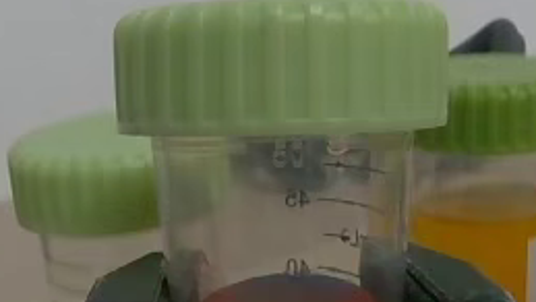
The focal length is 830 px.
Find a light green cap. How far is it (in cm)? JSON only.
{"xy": [265, 65], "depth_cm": 7.0}
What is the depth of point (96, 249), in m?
0.143
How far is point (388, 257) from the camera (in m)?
0.079
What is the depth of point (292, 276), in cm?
7.6
